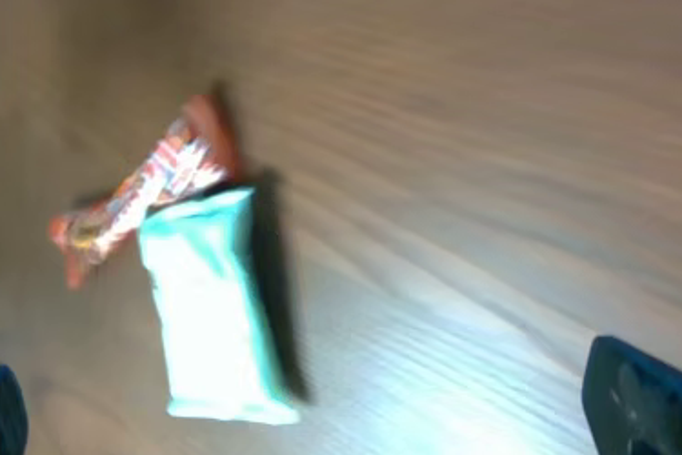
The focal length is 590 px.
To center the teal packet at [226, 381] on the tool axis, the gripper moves 1.4 inches to the left and 6.2 inches down.
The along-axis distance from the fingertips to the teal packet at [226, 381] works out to 6.9 inches.
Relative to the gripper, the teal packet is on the left.
